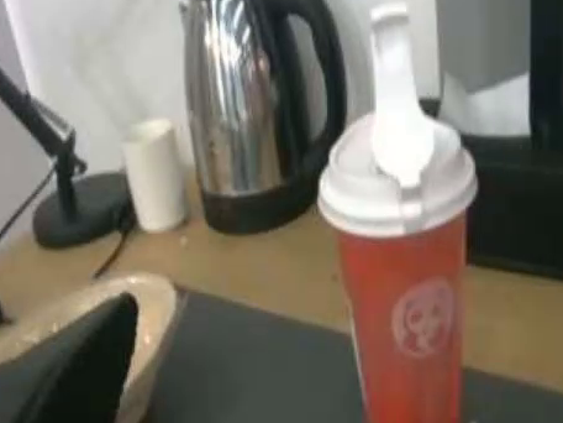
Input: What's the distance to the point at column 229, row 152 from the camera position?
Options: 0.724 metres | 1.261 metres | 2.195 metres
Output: 0.724 metres
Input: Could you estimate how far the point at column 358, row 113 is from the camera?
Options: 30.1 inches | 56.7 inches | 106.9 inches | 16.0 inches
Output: 30.1 inches
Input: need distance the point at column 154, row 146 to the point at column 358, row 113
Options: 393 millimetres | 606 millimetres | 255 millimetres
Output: 255 millimetres
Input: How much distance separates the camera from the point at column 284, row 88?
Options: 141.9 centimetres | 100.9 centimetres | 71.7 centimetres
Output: 71.7 centimetres
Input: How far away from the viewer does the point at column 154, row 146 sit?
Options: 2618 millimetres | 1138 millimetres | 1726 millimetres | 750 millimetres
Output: 750 millimetres
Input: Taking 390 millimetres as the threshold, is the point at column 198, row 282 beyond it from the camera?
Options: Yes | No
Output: Yes
